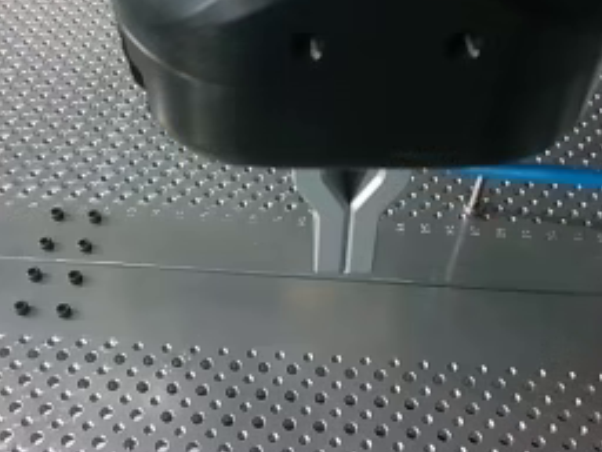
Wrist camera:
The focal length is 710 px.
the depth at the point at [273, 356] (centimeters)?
approximately 49.7 centimeters
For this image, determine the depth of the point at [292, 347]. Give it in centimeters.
approximately 50.3 centimeters
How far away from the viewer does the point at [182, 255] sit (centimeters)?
approximately 55.2 centimeters
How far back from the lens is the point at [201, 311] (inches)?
approximately 20.4 inches
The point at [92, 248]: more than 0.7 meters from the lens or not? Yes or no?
no
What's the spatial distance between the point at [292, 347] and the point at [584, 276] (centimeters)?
approximately 23.2 centimeters
